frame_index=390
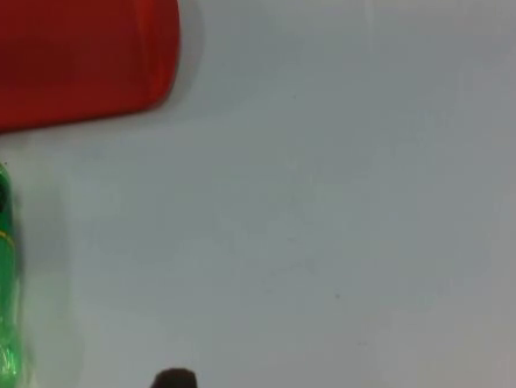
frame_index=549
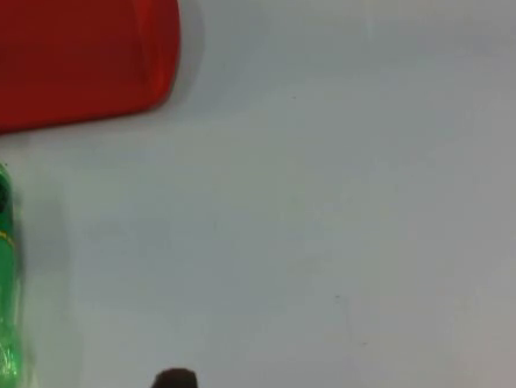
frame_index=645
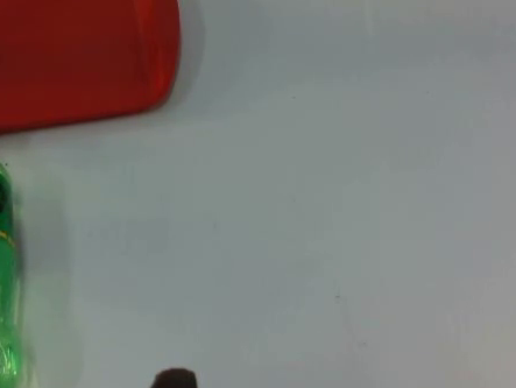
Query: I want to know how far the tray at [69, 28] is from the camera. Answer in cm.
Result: 65.9
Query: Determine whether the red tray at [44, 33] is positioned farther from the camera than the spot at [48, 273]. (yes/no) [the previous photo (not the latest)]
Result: Yes.
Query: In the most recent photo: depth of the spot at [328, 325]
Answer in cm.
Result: 45.0
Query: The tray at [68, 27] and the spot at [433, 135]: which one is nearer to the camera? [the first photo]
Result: spot at [433, 135]
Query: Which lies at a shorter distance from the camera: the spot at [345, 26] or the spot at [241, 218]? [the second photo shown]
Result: spot at [241, 218]
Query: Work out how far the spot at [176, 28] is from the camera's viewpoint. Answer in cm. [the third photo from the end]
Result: 61.7
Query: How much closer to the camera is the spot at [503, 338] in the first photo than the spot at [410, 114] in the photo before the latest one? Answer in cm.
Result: 13.6
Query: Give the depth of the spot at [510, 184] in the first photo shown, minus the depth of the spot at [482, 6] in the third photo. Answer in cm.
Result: -14.9
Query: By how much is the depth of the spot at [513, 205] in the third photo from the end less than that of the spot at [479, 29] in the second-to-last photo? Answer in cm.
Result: 13.8
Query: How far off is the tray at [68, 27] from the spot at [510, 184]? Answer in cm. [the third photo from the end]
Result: 40.9
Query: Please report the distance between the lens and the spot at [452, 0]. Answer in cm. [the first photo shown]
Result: 68.2
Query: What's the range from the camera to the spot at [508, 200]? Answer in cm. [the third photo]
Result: 52.0
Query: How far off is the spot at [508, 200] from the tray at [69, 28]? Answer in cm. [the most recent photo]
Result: 41.1
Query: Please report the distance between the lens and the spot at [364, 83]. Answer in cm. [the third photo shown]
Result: 60.6
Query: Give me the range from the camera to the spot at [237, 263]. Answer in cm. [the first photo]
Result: 48.2
